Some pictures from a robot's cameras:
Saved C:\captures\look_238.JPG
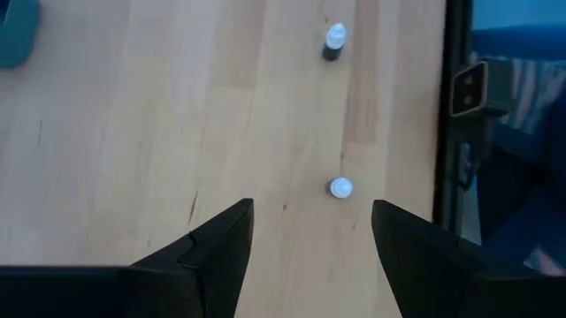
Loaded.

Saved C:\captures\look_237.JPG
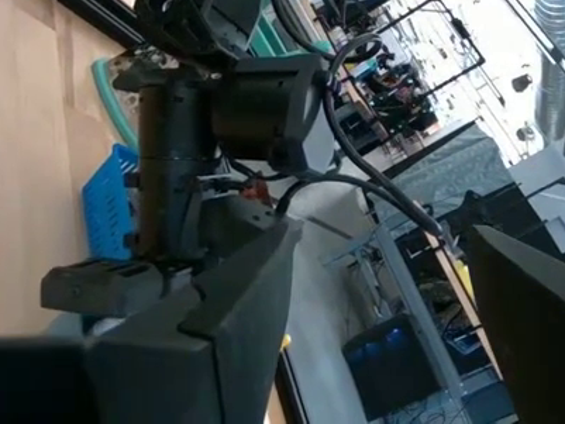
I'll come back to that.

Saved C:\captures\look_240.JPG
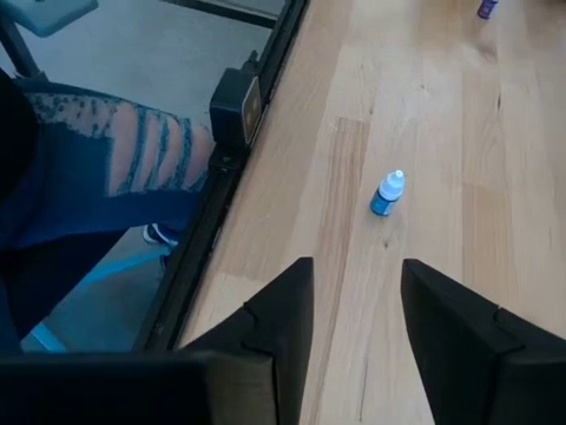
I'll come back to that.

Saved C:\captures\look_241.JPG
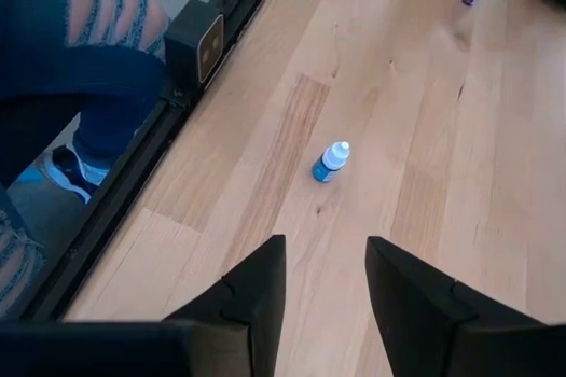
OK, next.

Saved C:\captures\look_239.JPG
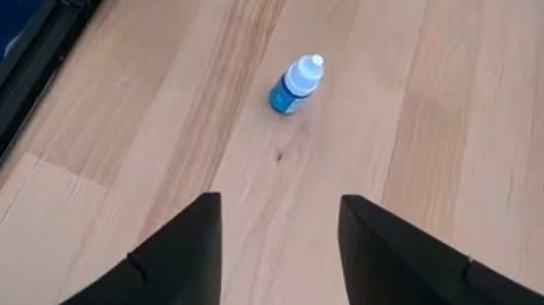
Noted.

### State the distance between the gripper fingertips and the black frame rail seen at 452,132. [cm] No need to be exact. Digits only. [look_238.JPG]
24

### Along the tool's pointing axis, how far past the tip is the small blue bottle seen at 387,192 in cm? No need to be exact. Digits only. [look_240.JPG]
19

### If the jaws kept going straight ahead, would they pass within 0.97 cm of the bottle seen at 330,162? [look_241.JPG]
no

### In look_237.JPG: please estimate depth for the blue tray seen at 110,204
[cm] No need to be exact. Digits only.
38

